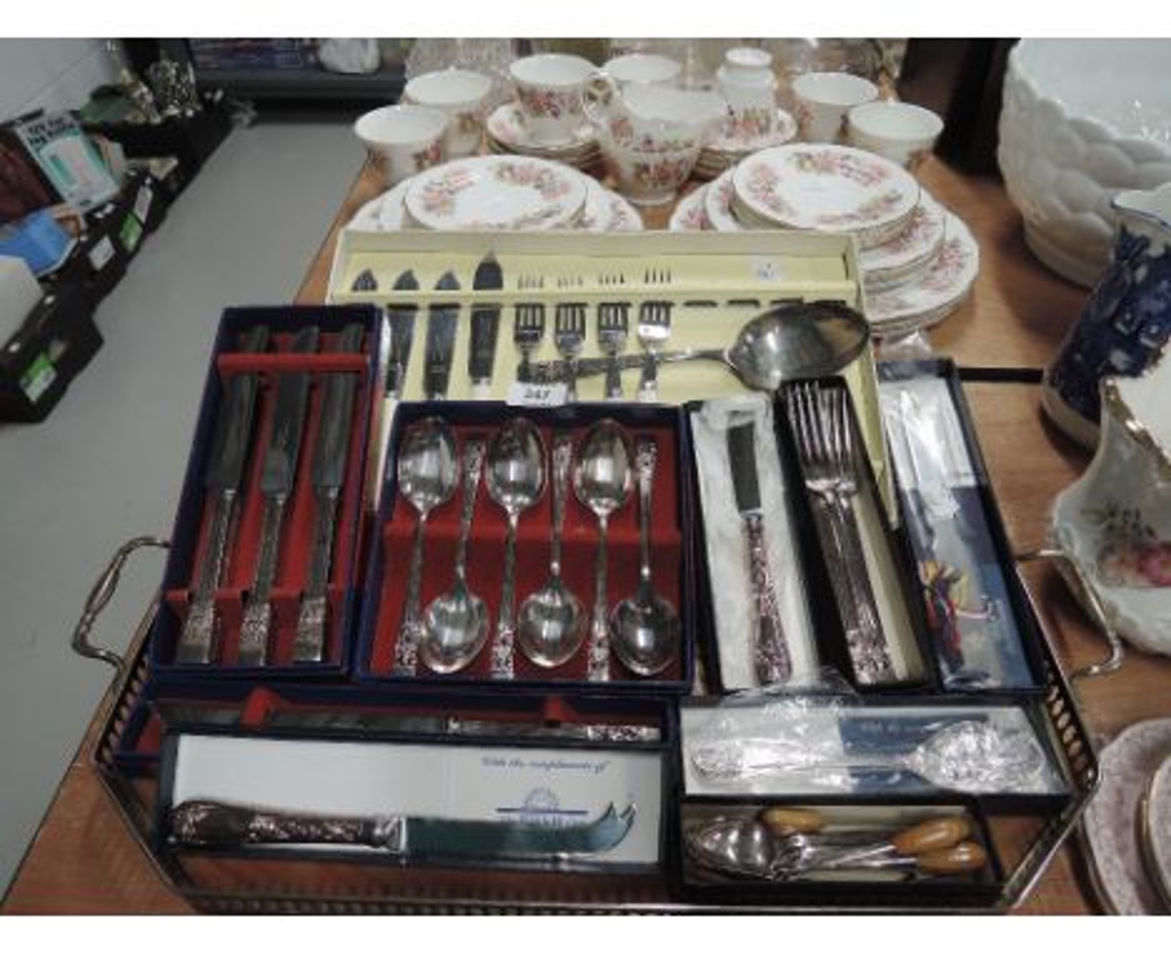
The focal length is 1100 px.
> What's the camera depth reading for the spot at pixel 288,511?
0.658 m
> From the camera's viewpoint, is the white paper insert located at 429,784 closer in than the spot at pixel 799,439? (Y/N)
Y
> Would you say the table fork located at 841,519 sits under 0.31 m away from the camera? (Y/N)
N
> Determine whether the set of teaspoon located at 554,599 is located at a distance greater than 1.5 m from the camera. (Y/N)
N
